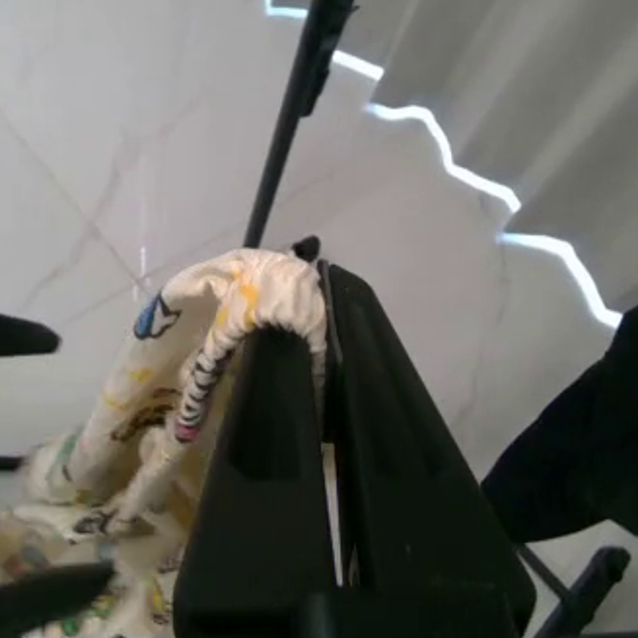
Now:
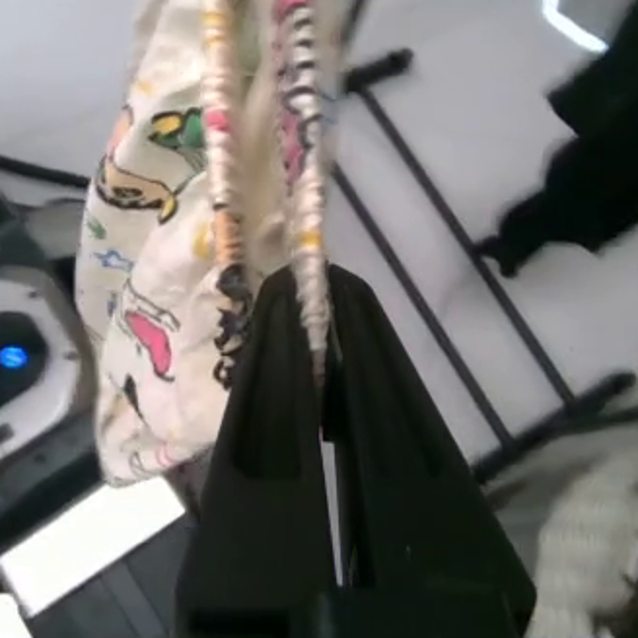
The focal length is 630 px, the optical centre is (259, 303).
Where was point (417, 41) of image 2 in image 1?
[319, 223]
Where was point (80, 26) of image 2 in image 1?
out of view
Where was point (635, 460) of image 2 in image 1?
out of view
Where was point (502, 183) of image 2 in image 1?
[438, 359]
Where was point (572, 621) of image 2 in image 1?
out of view
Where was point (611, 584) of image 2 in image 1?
out of view
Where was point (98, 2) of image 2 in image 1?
out of view
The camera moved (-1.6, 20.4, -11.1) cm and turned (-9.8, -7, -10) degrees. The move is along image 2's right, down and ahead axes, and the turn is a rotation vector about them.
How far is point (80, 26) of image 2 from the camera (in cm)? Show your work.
In image 1: out of view, so can't triangulate
Estimated depth ≈ 111.4 cm
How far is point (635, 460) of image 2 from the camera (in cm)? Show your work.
In image 1: out of view, so can't triangulate
Estimated depth ≈ 61.3 cm
